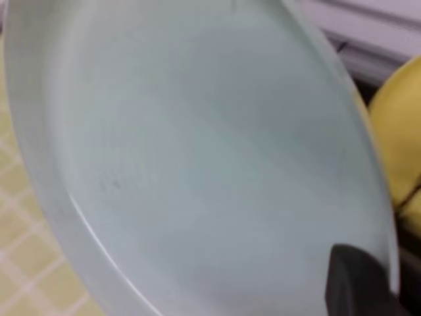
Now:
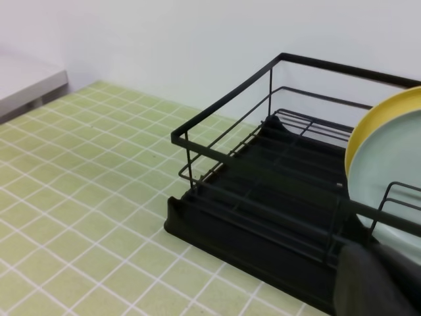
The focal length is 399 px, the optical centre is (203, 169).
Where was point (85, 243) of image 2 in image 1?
[25, 226]
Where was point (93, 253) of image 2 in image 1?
[32, 240]
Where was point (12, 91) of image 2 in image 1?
out of view
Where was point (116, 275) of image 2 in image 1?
[55, 272]
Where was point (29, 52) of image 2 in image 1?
out of view
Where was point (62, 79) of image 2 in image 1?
out of view
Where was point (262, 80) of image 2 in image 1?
out of view
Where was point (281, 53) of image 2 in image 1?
out of view
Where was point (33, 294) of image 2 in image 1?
out of view
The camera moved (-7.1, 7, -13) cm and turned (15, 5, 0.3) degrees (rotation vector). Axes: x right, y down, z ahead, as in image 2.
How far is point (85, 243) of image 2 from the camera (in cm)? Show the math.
Same point in image 1: (25, 226)
Lens distortion: small
Without the rotation = (25, 226) rotated by (-15, -5, -0.3) degrees = (-34, 346)
Disparity in x = -34 - 85 = -119 px
Pixels from centre = -34 - 203 = -237 px
Depth = (focal length · move right - pixels from centre · move ahead) / disparity = (399 · (-7.1) - (-237) · (-13)) / (-119) = (-2832.9 - 3081) / (-119) = -5913.9 / (-119) = 49.7 cm
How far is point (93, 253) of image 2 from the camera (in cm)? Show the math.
Same point in image 1: (32, 240)
Lens distortion: small
Without the rotation = (32, 240) rotated by (-15, -5, -0.3) degrees = (-28, 363)
Disparity in x = -28 - 93 = -121 px
Pixels from centre = -28 - 203 = -231 px
Depth = (focal length · move right - pixels from centre · move ahead) / disparity = (399 · (-7.1) - (-231) · (-13)) / (-121) = (-2832.9 - 3003) / (-121) = -5835.9 / (-121) = 48.2 cm
